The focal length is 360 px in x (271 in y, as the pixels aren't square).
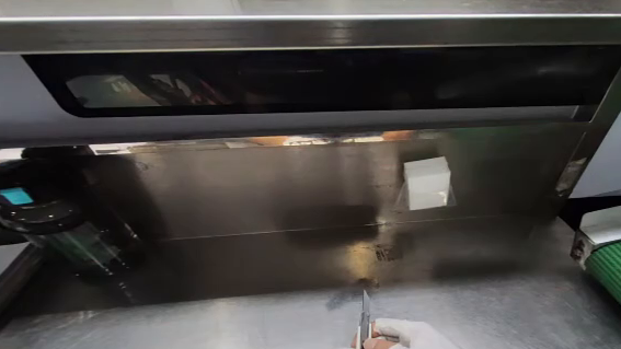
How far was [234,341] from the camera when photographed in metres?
0.42

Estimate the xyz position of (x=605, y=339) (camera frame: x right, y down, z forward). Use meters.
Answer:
(0.353, 0.258, 0.333)

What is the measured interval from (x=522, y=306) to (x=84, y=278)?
64.8cm

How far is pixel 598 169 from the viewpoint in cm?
52.0

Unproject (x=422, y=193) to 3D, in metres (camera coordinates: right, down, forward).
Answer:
(0.161, 0.035, 0.499)

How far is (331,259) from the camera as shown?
848mm

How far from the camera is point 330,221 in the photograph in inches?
35.27

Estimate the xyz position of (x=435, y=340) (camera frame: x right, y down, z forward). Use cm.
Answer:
(12.2, 21.7, 30.8)

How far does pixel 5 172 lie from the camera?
18.41 inches

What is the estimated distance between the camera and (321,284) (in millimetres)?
815

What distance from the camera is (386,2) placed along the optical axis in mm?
399

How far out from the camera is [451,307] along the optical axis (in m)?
0.41

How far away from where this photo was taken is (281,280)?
811 millimetres
